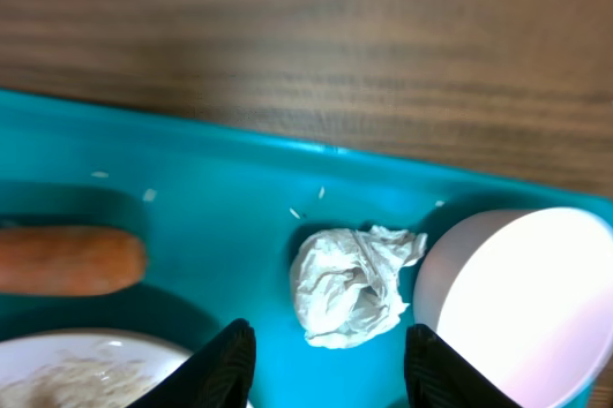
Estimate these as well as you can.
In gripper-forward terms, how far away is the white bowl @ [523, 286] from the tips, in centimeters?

10.3

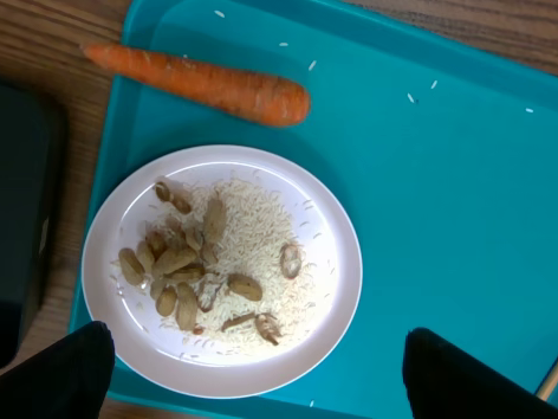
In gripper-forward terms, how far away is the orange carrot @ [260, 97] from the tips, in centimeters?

15.2

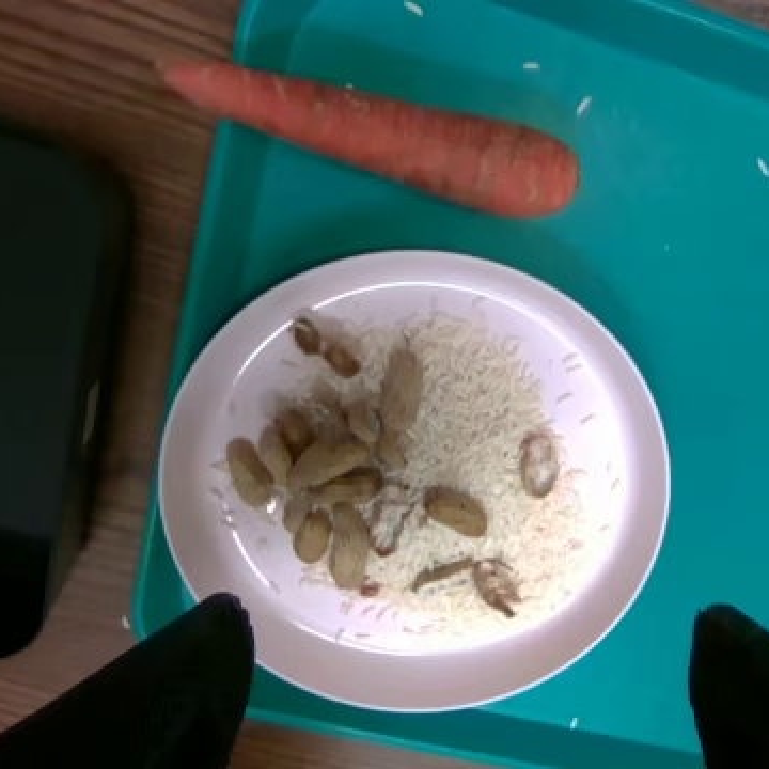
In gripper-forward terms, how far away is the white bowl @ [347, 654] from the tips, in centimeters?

13.8

